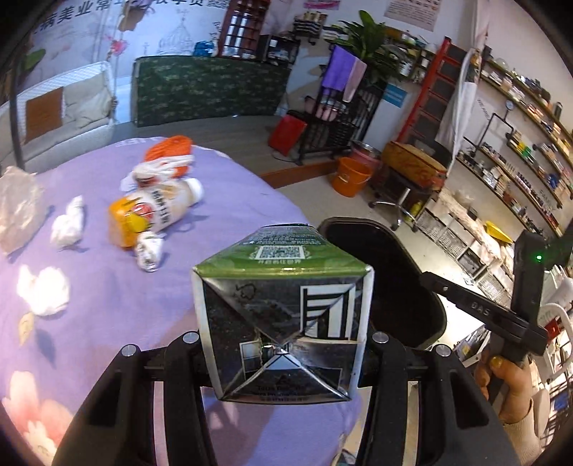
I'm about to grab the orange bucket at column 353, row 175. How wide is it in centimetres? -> 25.3
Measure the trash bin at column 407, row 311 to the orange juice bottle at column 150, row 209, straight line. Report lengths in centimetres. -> 48.1
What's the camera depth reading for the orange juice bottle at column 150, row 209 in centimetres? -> 22.0
